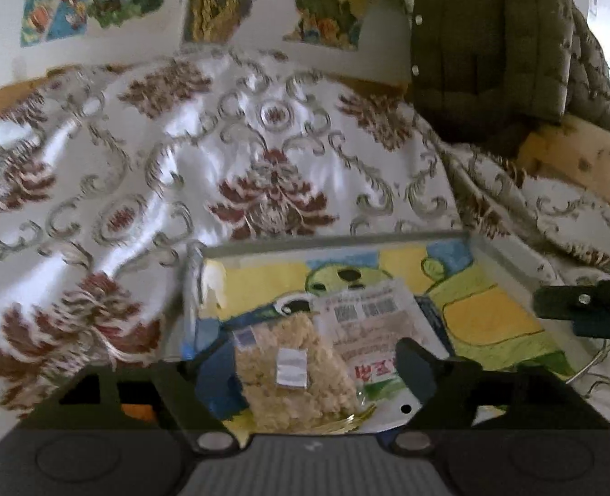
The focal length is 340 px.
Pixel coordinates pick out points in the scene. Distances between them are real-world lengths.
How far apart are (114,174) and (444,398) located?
1.440 ft

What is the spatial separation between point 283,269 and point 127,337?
18.2 centimetres

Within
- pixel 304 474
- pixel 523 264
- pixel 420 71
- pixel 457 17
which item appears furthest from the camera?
pixel 420 71

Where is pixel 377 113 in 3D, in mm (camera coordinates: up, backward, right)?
(260, -604, 138)

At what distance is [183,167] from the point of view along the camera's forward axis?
1.374 ft

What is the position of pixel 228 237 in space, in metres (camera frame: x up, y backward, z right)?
(0.013, -0.401, -0.092)

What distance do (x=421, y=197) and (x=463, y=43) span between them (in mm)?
442

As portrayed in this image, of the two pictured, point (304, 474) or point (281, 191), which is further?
point (281, 191)

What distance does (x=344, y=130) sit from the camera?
0.556m

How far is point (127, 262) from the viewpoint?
1.031ft

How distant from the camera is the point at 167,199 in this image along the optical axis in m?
0.385

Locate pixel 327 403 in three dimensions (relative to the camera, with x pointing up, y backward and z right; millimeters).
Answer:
(-103, -206, 14)

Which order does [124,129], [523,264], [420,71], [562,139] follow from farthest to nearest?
[420,71] → [562,139] → [124,129] → [523,264]

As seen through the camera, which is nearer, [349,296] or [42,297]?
[42,297]

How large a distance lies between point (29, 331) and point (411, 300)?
0.342 meters

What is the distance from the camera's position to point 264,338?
0.248m

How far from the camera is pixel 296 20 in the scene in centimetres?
84.3

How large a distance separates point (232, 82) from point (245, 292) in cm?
39.9

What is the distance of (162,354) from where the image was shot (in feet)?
0.767

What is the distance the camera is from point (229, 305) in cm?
30.9

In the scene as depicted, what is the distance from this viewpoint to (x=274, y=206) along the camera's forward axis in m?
0.448

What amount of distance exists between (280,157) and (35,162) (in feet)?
1.202

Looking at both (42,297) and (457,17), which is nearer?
(42,297)
